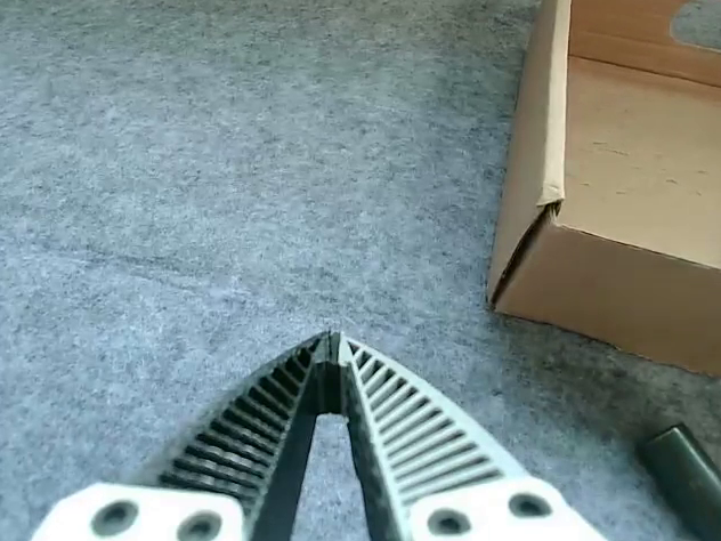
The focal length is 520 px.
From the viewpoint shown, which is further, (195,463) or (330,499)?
(330,499)

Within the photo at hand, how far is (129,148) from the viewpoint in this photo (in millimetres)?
222

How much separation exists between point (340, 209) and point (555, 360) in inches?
3.96

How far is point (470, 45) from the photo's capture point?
280mm

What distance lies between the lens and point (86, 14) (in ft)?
0.871

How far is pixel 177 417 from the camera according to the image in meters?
0.165

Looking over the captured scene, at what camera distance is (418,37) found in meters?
0.280

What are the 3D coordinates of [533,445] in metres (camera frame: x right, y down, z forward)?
(0.056, 0.057, 0.171)

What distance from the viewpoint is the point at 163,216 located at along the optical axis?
205mm

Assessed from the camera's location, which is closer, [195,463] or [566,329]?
[195,463]

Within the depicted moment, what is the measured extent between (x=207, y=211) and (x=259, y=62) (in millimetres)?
96

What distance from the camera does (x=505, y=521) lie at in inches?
2.78

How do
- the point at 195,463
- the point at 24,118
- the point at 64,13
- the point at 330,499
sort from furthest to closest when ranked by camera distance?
the point at 64,13
the point at 24,118
the point at 330,499
the point at 195,463

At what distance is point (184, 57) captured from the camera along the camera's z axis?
0.835ft

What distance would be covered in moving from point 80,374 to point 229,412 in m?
0.101

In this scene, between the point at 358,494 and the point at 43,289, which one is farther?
the point at 43,289

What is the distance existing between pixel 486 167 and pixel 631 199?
6.3 cm

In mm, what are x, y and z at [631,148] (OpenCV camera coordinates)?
(125, -56, 241)

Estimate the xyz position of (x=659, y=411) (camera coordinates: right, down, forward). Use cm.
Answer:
(10.3, 4.9, 18.1)

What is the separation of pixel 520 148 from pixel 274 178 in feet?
0.333

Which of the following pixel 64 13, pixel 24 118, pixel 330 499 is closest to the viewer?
pixel 330 499

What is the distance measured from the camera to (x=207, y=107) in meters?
0.238

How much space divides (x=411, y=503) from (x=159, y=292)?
0.139 meters
